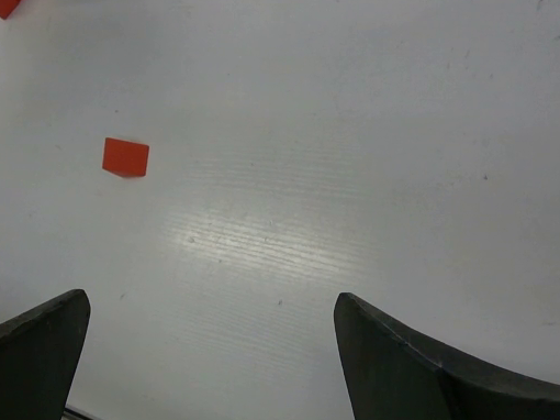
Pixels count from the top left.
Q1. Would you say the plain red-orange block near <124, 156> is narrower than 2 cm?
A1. nope

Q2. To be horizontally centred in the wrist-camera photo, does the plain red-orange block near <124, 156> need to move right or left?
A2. right

